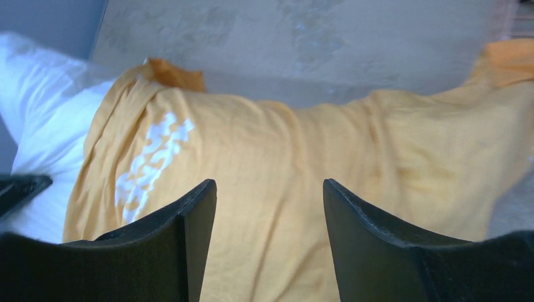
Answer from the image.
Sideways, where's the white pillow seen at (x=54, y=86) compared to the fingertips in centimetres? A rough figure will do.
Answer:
Left: 26 cm.
